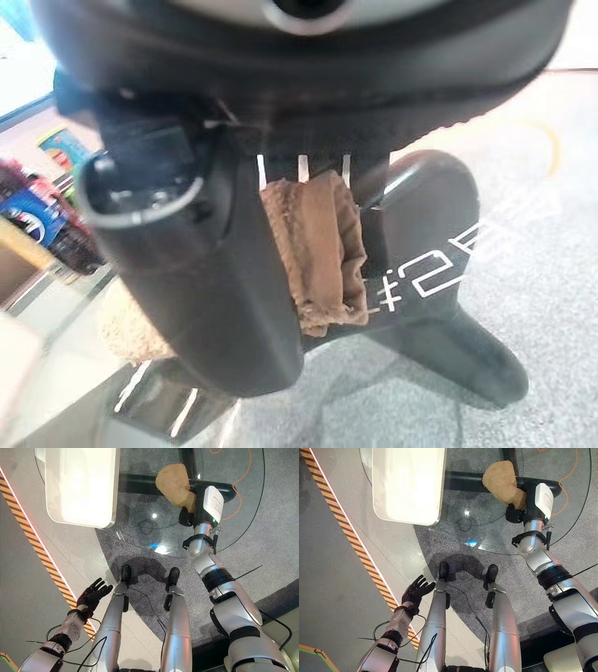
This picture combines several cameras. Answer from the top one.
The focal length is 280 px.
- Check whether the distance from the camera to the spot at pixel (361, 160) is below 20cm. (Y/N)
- Y.
